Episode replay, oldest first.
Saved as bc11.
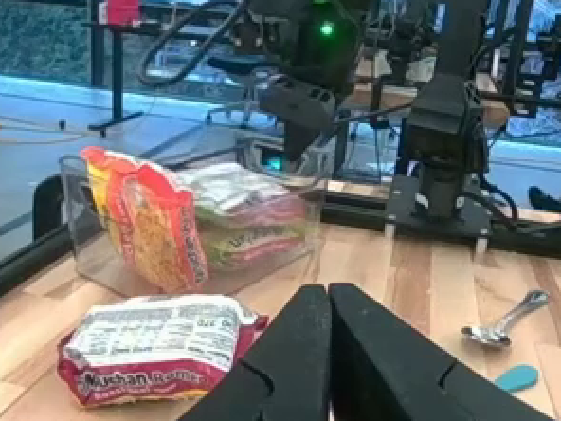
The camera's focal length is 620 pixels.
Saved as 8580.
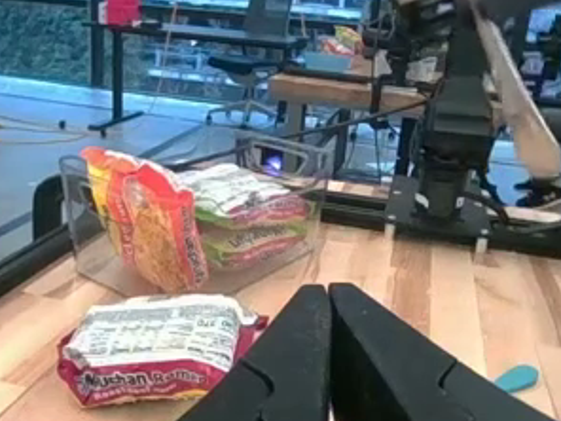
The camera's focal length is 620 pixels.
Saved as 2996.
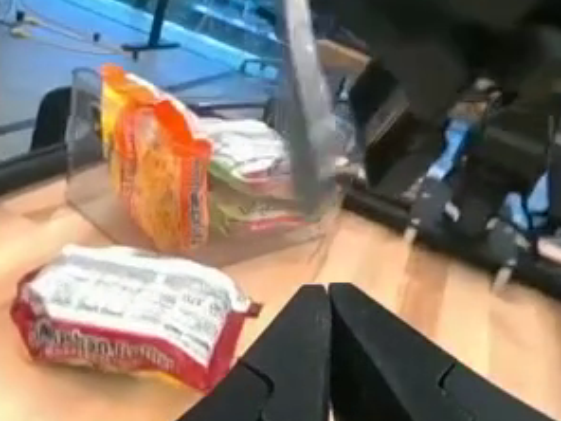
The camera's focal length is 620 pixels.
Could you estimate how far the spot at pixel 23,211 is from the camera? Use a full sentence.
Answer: In this image, the depth of the spot at pixel 23,211 is roughly 1.6 ft.
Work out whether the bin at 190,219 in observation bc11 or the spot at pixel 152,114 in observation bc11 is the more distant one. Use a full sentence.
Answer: Depth comparison of the bin at 190,219 in observation bc11 and the spot at pixel 152,114 in observation bc11: the farther is the spot at pixel 152,114 in observation bc11.
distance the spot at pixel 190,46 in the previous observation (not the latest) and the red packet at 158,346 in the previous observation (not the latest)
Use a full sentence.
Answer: The spot at pixel 190,46 in the previous observation (not the latest) and the red packet at 158,346 in the previous observation (not the latest) sit about 13.8 ft from each other.
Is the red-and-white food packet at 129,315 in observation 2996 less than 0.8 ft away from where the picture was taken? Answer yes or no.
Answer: no
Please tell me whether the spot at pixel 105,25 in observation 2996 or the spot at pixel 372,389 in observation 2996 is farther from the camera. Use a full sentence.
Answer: Ranking the spot at pixel 105,25 in observation 2996 and the spot at pixel 372,389 in observation 2996 by depth, the farther comes out as the spot at pixel 105,25 in observation 2996.
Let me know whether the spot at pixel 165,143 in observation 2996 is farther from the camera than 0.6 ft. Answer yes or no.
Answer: yes
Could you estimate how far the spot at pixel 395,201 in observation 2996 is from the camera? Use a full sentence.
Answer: The camera is separated from the spot at pixel 395,201 in observation 2996 by 2.4 ft.
